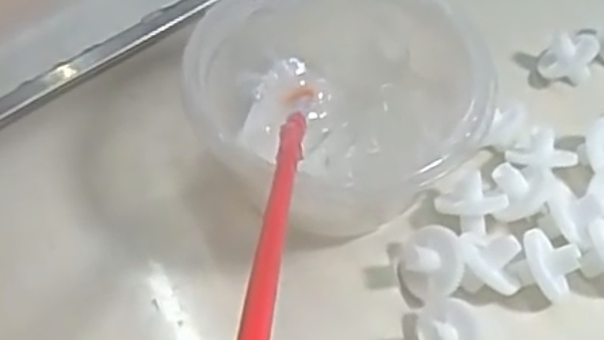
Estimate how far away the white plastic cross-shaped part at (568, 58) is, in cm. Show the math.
Edge pixels: (538, 58), (595, 58)
True size ≈ 2.6 cm
Size in the image = 595 - 538 = 57 px
Focal length ≈ 800 px
Distance from the camera = focal length * true size / size in the image = 800 * 2.6 / 57 = 36.5 cm
